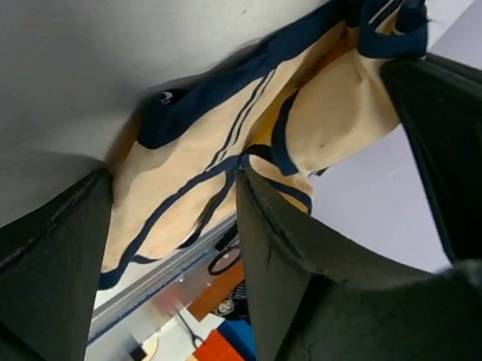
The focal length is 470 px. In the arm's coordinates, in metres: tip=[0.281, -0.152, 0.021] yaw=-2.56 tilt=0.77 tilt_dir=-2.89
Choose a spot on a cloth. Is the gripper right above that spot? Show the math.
Cloth: at (303, 104)
Going straight down, the gripper lands at: (157, 161)
Offset right in the image ≈ 0.076 m
Offset up in the image ≈ -0.046 m (measured parallel to the ground, though from here the point appears above the landing spot)
Image right, in the arm's axes = (cos(yaw), sin(yaw)) = (cos(-2.56), sin(-2.56)) = (-0.836, -0.549)
Image up, in the arm's axes = (-sin(yaw), cos(yaw)) = (0.549, -0.836)
Move = offset right × image right + offset up × image up = 0.076 × (-0.836, -0.549) + (-0.046) × (0.549, -0.836) = (-0.089, -0.003) m
Target = tip + move = (0.281, -0.152) + (-0.089, -0.003) = (0.192, -0.155) m
Distance to move = √((-0.089)² + (-0.003)²) = 0.089 m
Lined up (within 0.02 m)? 0.089 ≥ 0.02, so no
